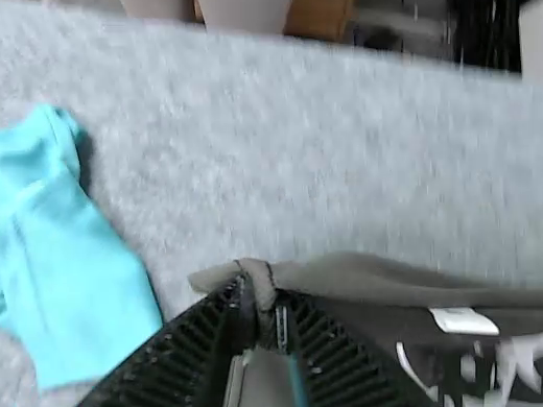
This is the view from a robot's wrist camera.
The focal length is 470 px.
<question>Camera distance of the crumpled turquoise shirt at 30,250? Give it in millimetres. Roughly is fine. Say it as you would aloud.</question>
<answer>two hundred eighty millimetres</answer>
<question>how far between the crumpled turquoise shirt at 30,250 and the surface at 263,324
Give it in millimetres. Roughly is fine. Say it as you would aloud.</question>
<answer>two hundred eight millimetres</answer>
<question>What is the distance between the camera and the surface at 299,94? Give it in millimetres. Roughly is fine. Say it as you would aloud.</question>
<answer>three hundred thirty-six millimetres</answer>
<question>Compute the depth of the surface at 407,126 in camera coordinates. Give it in millimetres. Roughly is fine. Say it as you would aloud.</question>
<answer>three hundred twenty-seven millimetres</answer>
<question>nearer the camera? the surface at 210,72 or the surface at 54,311</question>
<answer>the surface at 54,311</answer>
<question>What is the distance between the camera and the surface at 126,129? Give it in millimetres. Roughly is fine. Say it as you would aloud.</question>
<answer>three hundred twenty-four millimetres</answer>
